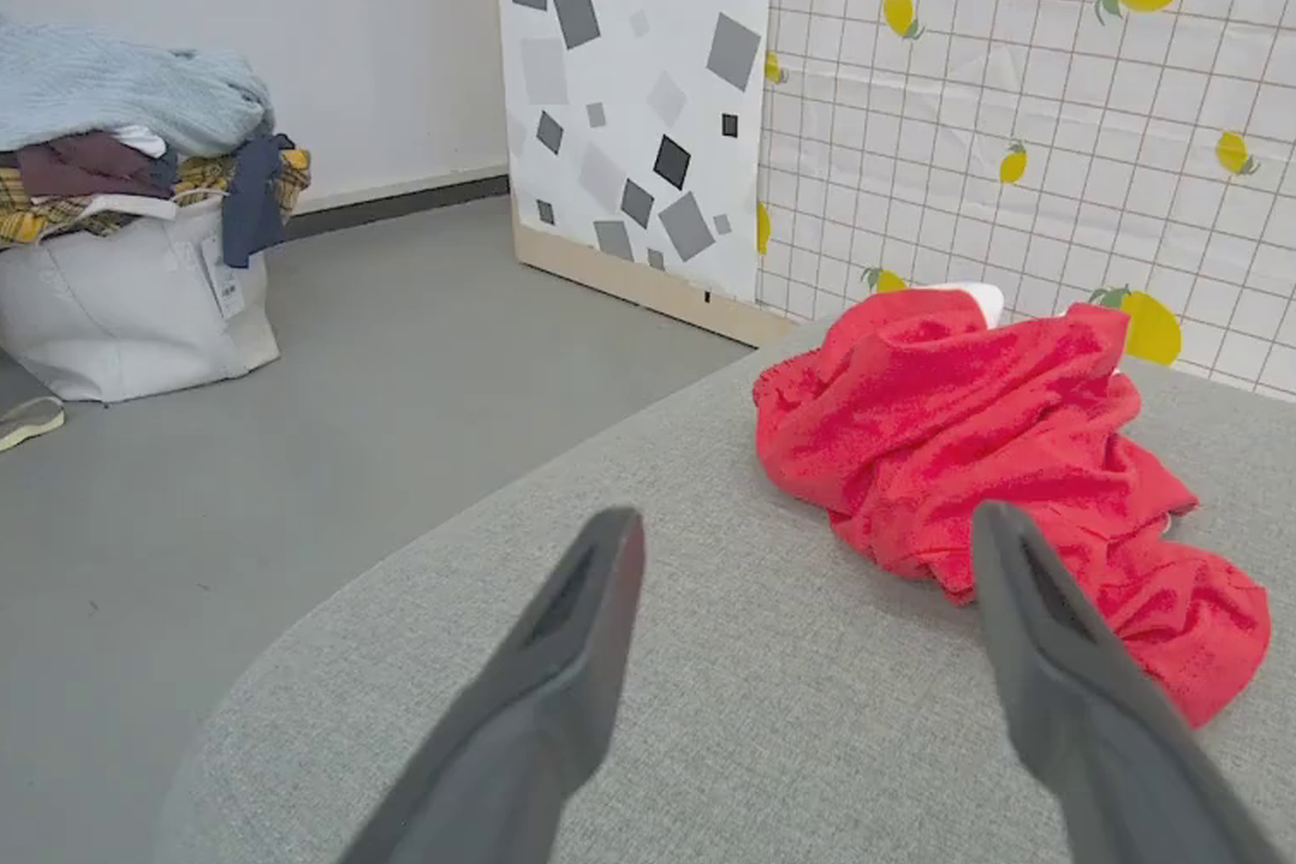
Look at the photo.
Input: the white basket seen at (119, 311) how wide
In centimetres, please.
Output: 21.5 centimetres.
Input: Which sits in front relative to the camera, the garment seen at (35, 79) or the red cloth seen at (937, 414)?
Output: The red cloth.
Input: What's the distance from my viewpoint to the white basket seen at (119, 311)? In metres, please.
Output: 1.042 metres.
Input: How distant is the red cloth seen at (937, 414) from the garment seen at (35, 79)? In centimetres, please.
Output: 116.9 centimetres.
